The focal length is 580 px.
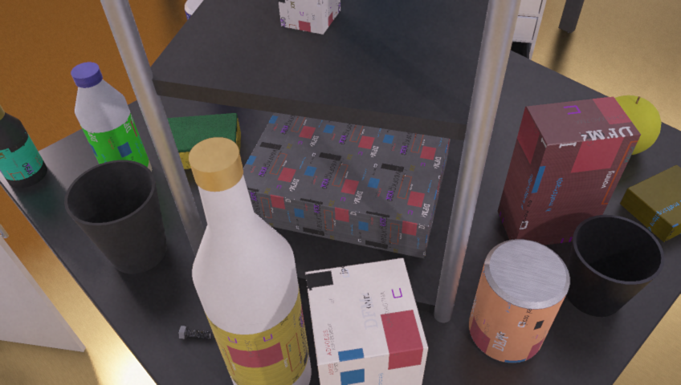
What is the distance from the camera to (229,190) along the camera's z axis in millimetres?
352

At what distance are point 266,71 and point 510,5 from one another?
0.205 meters

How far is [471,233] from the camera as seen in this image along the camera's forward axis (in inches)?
26.68

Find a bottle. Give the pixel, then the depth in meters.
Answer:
(106,118), 0.659 meters

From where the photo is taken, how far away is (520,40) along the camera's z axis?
7.541ft

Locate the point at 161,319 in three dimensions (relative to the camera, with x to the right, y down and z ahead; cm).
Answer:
(-19.1, 13.5, 61.3)

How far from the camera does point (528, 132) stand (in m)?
0.577

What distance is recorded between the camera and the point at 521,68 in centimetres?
88.9

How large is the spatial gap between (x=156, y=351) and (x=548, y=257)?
1.297 ft

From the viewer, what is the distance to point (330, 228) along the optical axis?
643mm

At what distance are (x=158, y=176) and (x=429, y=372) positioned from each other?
426 mm

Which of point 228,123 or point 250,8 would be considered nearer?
point 250,8

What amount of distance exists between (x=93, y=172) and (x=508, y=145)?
0.517 meters

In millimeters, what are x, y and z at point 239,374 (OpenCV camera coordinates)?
(-86, 155, 492)

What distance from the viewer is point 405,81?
45.0 centimetres

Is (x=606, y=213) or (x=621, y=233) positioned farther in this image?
(x=606, y=213)

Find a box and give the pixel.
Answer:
[348, 182]

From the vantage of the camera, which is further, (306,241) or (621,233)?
(306,241)

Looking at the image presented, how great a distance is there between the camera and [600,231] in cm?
59.8
